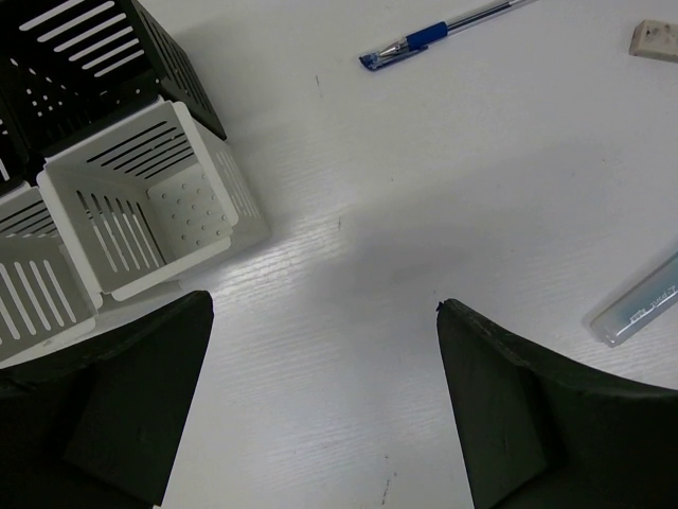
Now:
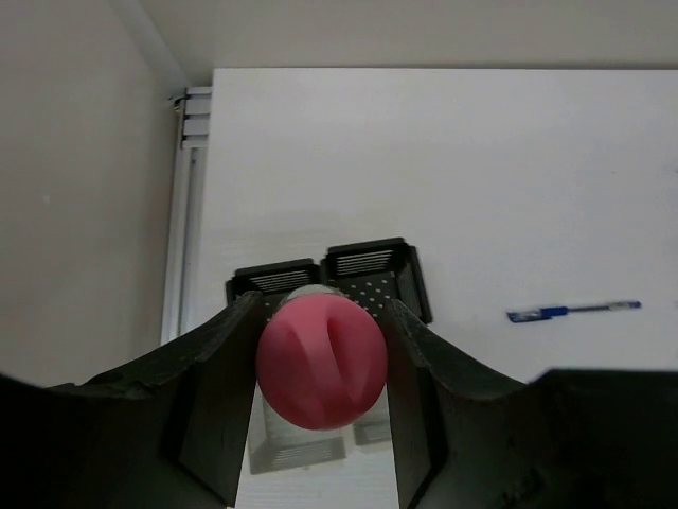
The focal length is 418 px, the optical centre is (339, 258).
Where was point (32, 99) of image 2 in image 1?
out of view
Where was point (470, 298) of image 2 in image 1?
[303, 56]
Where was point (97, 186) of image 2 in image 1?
out of view
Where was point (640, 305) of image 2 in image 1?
out of view
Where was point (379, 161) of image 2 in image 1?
out of view
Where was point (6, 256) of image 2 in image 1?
out of view
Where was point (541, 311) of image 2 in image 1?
[408, 40]
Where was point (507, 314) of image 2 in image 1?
[361, 60]
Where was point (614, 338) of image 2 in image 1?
[523, 50]
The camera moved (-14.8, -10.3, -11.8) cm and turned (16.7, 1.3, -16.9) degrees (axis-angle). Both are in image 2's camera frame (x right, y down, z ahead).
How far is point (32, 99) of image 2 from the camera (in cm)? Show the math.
In image 1: out of view, so can't triangulate
Estimated depth ≈ 27.9 cm
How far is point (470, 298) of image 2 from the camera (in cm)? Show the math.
In image 1: (303, 56)
Lens distortion: small
Corrected for the turn = (303, 56) rotated by (-16.7, -1.3, 16.9) degrees = (335, 187)
Parallax in x = 335 − 470 = -135 px
Pixels from centre = 335 − 339 = -4 px
Depth = (focal length × move right − pixels from centre × move ahead) / parallax = (418 × (-14.8) − (-4) × (-11.8)) / (-135) = (-6186.4 − 47.2) / (-135) = -6233.6 / (-135) = 46.2 cm
